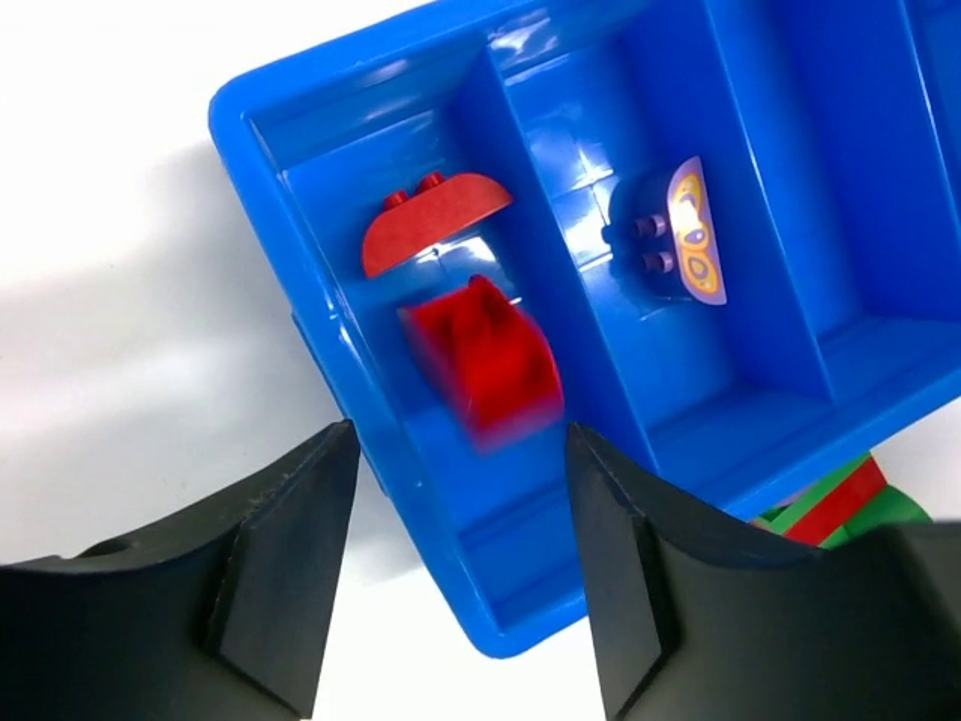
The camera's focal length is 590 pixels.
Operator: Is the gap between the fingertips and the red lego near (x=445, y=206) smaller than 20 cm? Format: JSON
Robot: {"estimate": true}
